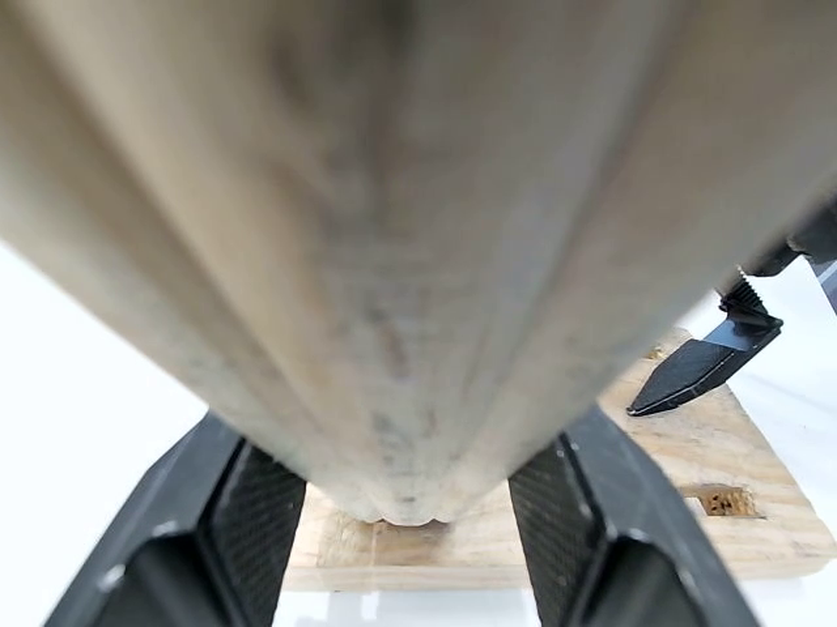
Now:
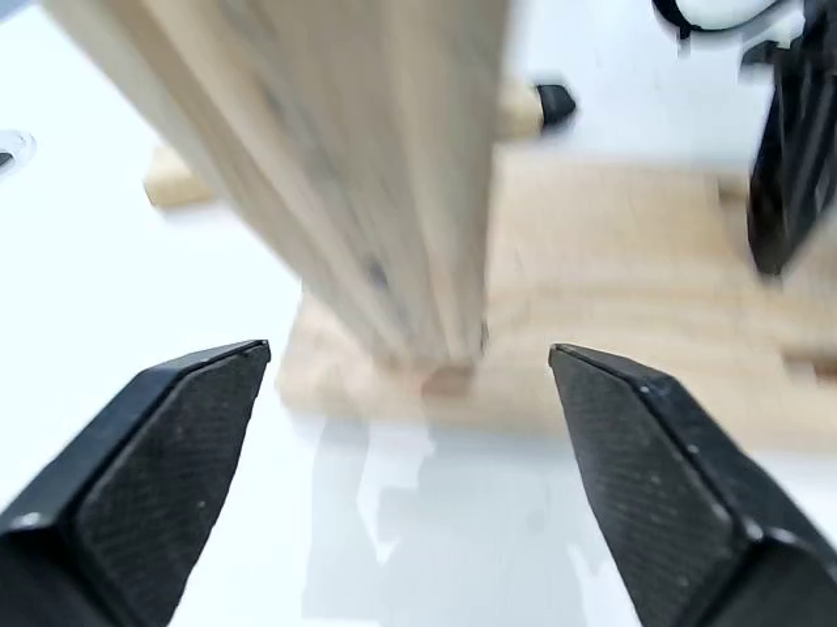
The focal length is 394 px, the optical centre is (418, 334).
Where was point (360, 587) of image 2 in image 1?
out of view
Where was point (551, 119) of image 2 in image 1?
hidden
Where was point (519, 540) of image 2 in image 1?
out of view
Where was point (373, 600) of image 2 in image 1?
out of view
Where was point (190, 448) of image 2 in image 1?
on the gripper
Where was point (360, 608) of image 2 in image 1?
out of view
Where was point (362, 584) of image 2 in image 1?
out of view
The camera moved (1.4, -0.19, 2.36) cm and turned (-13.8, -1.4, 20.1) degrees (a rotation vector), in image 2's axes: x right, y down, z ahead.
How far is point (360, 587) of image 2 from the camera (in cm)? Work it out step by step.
Same point in image 1: out of view, so can't triangulate
Estimated depth ≈ 12.4 cm
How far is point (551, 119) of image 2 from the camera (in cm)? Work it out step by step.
Same point in image 1: hidden, so can't triangulate
Estimated depth ≈ 23.5 cm
